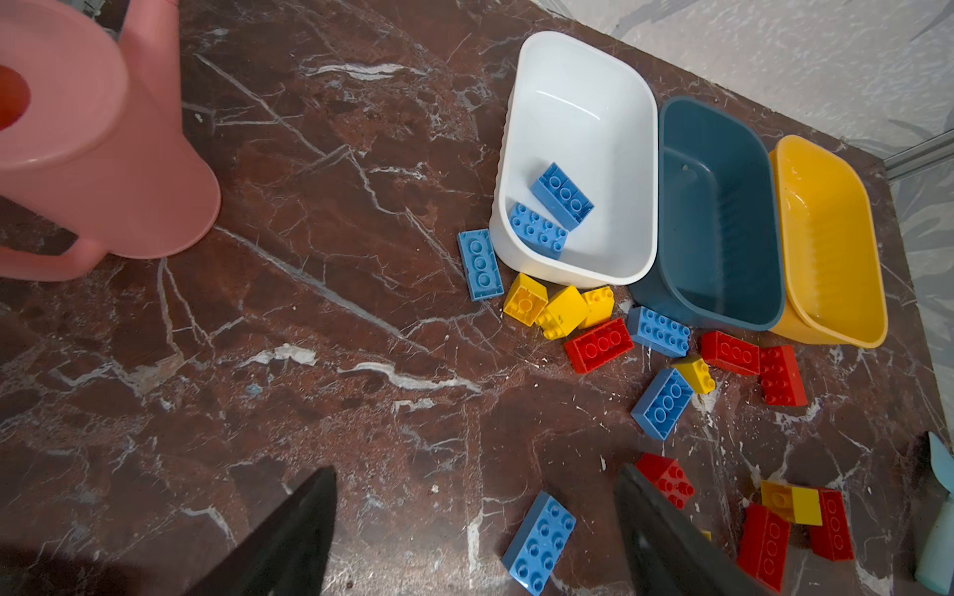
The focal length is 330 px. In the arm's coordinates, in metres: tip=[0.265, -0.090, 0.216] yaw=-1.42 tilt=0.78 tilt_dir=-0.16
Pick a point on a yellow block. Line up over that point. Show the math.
Yellow block: at (564, 313)
Where the gripper would land: (404, 425)
Offset right in the image ≈ 0.142 m
Offset up in the image ≈ 0.093 m
Image right, in the arm's axes = (cos(yaw), sin(yaw)) = (cos(-1.42), sin(-1.42)) = (0.150, -0.989)
Image up, in the arm's axes = (-sin(yaw), cos(yaw)) = (0.989, 0.150)
Move = offset right · image right + offset up · image up = 0.142 · (0.150, -0.989) + 0.093 · (0.989, 0.150) = (0.113, -0.126) m
New position = tip + move = (0.265, -0.090) + (0.113, -0.126) = (0.378, -0.216) m
Length of the move = √(0.113² + (-0.126)²) = 0.169 m
Already lined up (within 0.02 m)? 0.169 ≥ 0.02, so no
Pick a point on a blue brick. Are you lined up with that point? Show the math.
Blue brick: at (534, 551)
Where the gripper would land: (404, 425)
Offset right in the image ≈ 0.107 m
Offset up in the image ≈ -0.092 m
Image right, in the arm's axes = (cos(yaw), sin(yaw)) = (cos(-1.42), sin(-1.42)) = (0.150, -0.989)
Image up, in the arm's axes = (-sin(yaw), cos(yaw)) = (0.989, 0.150)
Move = offset right · image right + offset up · image up = 0.107 · (0.150, -0.989) + (-0.092) · (0.989, 0.150) = (-0.075, -0.120) m
New position = tip + move = (0.265, -0.090) + (-0.075, -0.120) = (0.190, -0.210) m
Length of the move = √((-0.075)² + (-0.120)²) = 0.142 m
Lined up (within 0.02 m)? 0.142 ≥ 0.02, so no
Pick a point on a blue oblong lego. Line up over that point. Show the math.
Blue oblong lego: at (657, 332)
Where the gripper would land: (404, 425)
Offset right in the image ≈ 0.257 m
Offset up in the image ≈ 0.082 m
Image right, in the arm's axes = (cos(yaw), sin(yaw)) = (cos(-1.42), sin(-1.42)) = (0.150, -0.989)
Image up, in the arm's axes = (-sin(yaw), cos(yaw)) = (0.989, 0.150)
Move = offset right · image right + offset up · image up = 0.257 · (0.150, -0.989) + 0.082 · (0.989, 0.150) = (0.120, -0.242) m
New position = tip + move = (0.265, -0.090) + (0.120, -0.242) = (0.385, -0.332) m
Length of the move = √(0.120² + (-0.242)²) = 0.270 m
Already lined up (within 0.02 m)? 0.270 ≥ 0.02, so no
